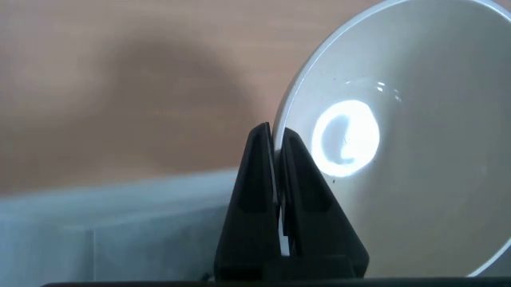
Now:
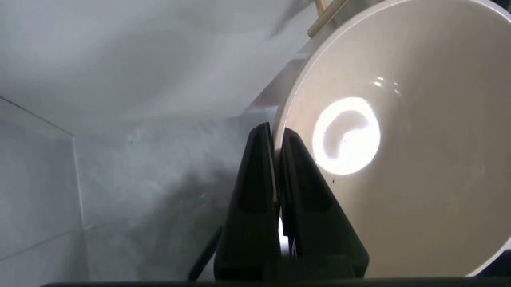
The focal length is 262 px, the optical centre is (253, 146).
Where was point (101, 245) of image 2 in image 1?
out of view
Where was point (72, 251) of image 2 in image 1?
out of view
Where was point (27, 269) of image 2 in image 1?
out of view
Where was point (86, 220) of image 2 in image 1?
out of view
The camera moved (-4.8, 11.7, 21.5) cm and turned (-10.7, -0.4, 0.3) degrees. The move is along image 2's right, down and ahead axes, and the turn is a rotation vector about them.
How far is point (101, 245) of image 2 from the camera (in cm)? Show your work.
Same point in image 1: out of view, so can't triangulate
Estimated depth ≈ 65.2 cm
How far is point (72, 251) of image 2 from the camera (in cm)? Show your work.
Same point in image 1: out of view, so can't triangulate
Estimated depth ≈ 57.9 cm
